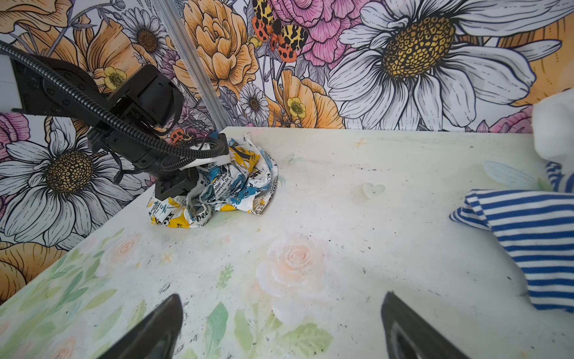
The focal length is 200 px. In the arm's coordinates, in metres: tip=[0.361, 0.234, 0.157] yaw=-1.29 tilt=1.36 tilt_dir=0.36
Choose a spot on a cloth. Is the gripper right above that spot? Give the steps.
Cloth: pixel (234, 186)
Going straight down, the gripper lands: below the image
Gap right in the image: about -0.123 m
Gap up in the image: about 0.251 m
Image right, in the arm's axes = (cos(yaw), sin(yaw)) = (cos(-1.29), sin(-1.29)) = (0.277, -0.961)
Image up, in the arm's axes = (-sin(yaw), cos(yaw)) = (0.961, 0.277)
Move = gap right * image right + gap up * image up = -0.123 * (0.277, -0.961) + 0.251 * (0.961, 0.277) = (0.207, 0.188) m
Target = tip + move = (0.361, 0.234) + (0.207, 0.188) = (0.568, 0.422) m
Distance to move = sqrt(0.207^2 + 0.188^2) = 0.280 m
Lined up (within 0.02 m)? 0.280 >= 0.02, so no
